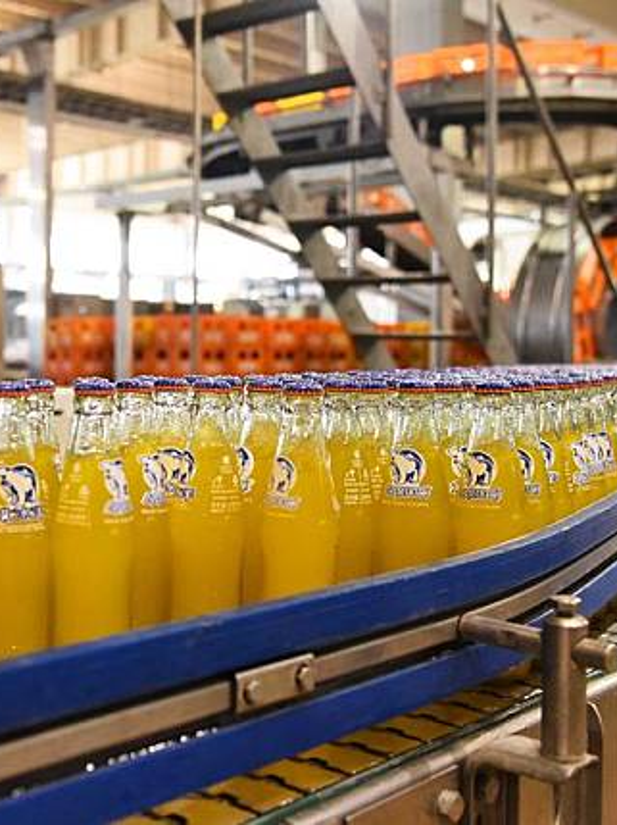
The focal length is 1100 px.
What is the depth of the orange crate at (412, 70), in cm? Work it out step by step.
Edges: (394, 73), (435, 65)
Real span ~ 21.8 cm
Apparent span = sqrt((435 - 394)**2 + (73 - 65)**2) = 42 px
Depth = focal length * real span / apparent span = 1100 * 21.8 / 42 = 571.0 cm
